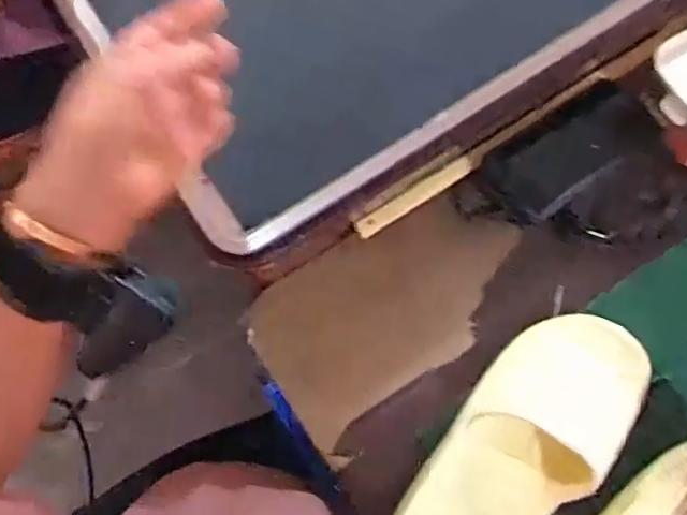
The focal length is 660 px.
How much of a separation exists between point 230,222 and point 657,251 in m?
0.364

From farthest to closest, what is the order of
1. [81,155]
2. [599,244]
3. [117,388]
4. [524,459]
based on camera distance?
[117,388], [599,244], [524,459], [81,155]

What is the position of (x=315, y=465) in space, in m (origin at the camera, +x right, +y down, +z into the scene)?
(-0.023, 0.164, 0.529)

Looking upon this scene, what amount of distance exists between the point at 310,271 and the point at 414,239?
9.3 centimetres

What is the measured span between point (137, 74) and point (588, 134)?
0.410 m

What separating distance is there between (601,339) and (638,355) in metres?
0.031

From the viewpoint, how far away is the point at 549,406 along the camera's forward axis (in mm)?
495

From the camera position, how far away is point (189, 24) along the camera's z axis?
1.210ft

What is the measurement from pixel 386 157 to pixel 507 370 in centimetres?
19.0

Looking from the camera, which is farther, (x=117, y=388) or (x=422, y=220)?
(x=117, y=388)

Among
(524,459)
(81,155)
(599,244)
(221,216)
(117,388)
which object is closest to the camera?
(81,155)

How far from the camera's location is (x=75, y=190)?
13.26 inches

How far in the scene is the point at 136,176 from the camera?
35.3 centimetres

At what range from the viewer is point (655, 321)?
548 millimetres

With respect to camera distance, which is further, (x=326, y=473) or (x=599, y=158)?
(x=599, y=158)

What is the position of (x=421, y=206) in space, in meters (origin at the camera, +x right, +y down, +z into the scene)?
(0.067, -0.044, 0.562)

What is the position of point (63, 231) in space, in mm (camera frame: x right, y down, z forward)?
(-145, -14, 338)

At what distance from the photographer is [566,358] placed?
51.3 cm

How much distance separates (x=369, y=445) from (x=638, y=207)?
31.2cm

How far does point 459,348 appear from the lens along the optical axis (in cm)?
54.5

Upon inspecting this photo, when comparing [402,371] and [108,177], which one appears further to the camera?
[402,371]

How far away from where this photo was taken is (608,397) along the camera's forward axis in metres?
0.501

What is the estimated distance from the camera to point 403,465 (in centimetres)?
52.1
